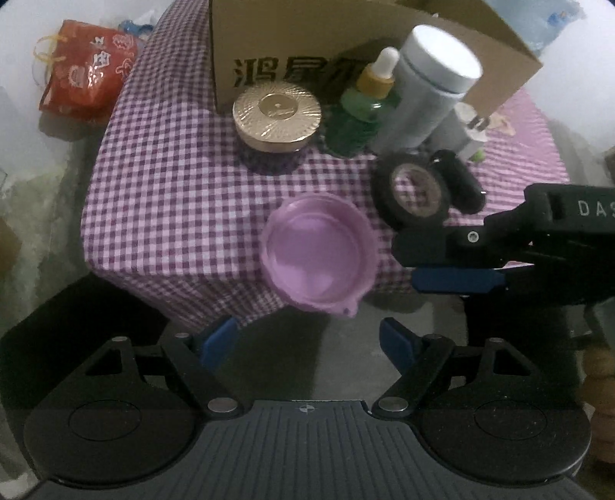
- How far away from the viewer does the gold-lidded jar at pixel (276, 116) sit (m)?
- About 0.154 m
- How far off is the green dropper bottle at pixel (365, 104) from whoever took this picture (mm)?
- About 152 mm
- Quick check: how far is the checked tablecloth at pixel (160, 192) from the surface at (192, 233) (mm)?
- About 37 mm
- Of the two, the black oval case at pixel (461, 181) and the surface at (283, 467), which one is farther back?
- The black oval case at pixel (461, 181)
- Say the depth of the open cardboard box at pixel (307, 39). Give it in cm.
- About 14.0 cm
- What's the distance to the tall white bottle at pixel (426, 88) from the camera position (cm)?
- About 13.8 cm
